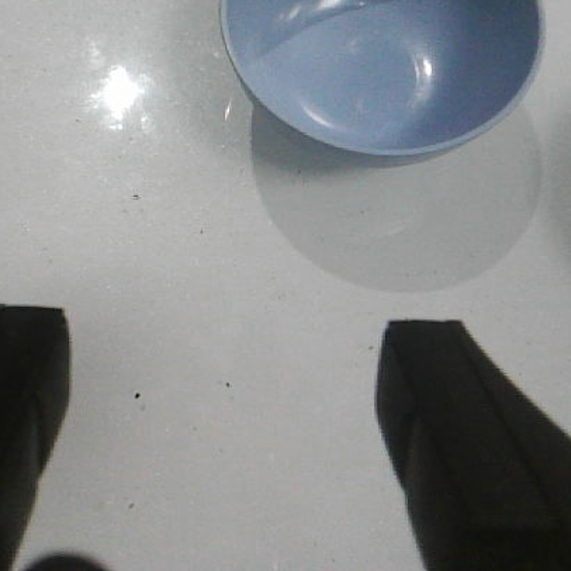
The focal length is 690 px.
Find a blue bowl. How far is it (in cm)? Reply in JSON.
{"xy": [381, 14], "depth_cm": 34.3}
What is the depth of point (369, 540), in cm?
26.8
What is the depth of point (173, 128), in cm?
32.9
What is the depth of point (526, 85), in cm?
27.1
